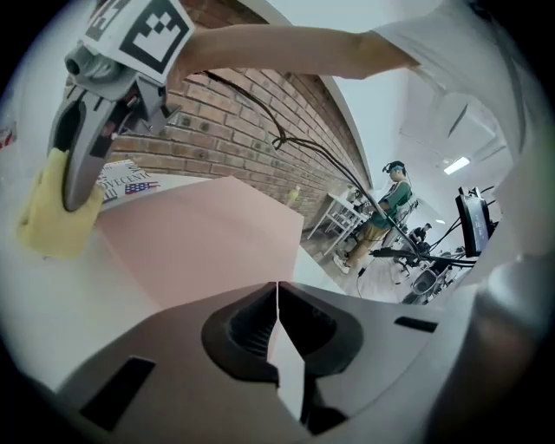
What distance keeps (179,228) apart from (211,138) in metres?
0.53

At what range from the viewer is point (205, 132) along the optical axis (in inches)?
17.63

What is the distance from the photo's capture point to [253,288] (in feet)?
0.30

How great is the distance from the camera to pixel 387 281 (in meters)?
2.16

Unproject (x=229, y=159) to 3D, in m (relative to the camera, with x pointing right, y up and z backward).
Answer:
(-0.236, 0.306, -0.603)

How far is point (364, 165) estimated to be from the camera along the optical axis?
6.121 feet

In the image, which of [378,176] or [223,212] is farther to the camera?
[378,176]

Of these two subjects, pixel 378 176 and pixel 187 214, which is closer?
pixel 187 214

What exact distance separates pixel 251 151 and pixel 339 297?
73.3 centimetres

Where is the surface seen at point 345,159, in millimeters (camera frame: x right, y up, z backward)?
(848, 738, -1419)

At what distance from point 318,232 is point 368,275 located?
1.23m

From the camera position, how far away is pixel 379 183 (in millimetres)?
3146

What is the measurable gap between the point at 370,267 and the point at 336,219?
62.90 inches

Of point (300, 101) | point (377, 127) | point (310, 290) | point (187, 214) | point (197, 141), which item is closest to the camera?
point (310, 290)

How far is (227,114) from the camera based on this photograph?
17.78 inches

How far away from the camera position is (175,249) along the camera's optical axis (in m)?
0.12

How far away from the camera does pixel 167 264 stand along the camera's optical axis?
0.11 meters
